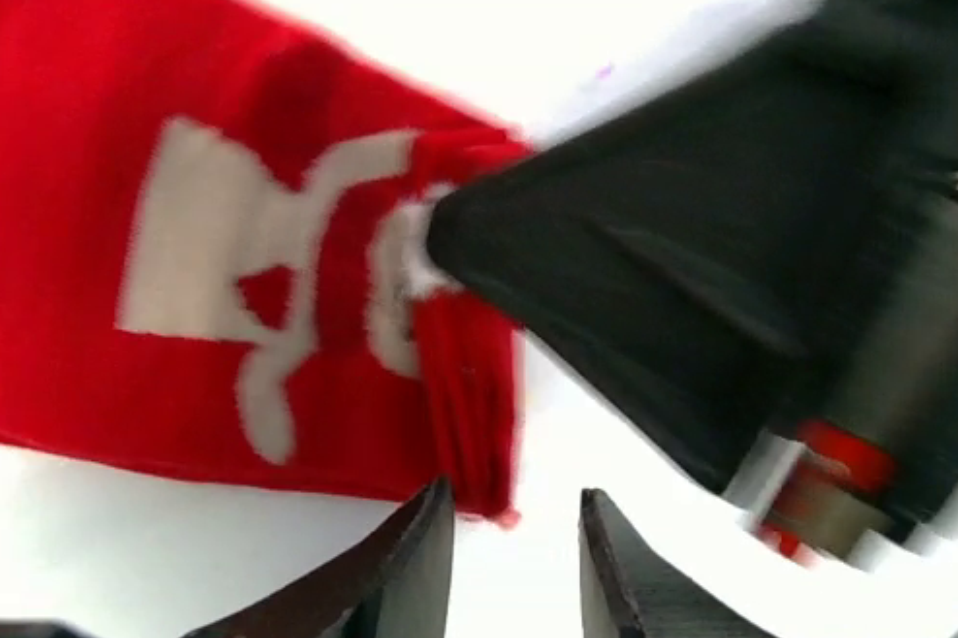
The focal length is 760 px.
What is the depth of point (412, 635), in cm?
11.3
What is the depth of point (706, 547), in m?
0.246
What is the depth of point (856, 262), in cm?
9.1
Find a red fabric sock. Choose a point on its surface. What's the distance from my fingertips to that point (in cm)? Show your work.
Where the fingertips would meet: pixel (515, 502), depth ≈ 14.9 cm
Red fabric sock: pixel (175, 183), depth ≈ 12.4 cm
Ahead = object depth - fingertip depth = 12.4 - 14.9 = -2.5 cm
Right of the fingertips ≈ -5.5 cm
Down from the fingertips ≈ -5.5 cm
Total distance = √(ahead² + right² + down²) = √((-2.5)² + (-5.5)² + (-5.5)²) = 8.2 cm
